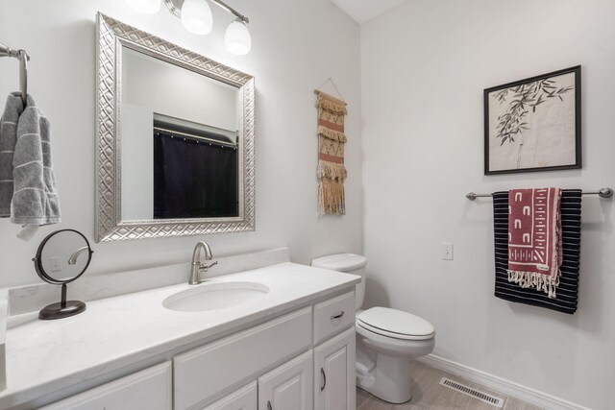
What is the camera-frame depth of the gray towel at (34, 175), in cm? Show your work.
Edges: (27, 94), (27, 239)
True size across the view ≈ 38.4 cm
Size in the image = 239 - 94 = 145 px
Focal length ≈ 290 px
Depth = focal length · true size / size in the image = 290 · 38.4 / 145 = 76.8 cm
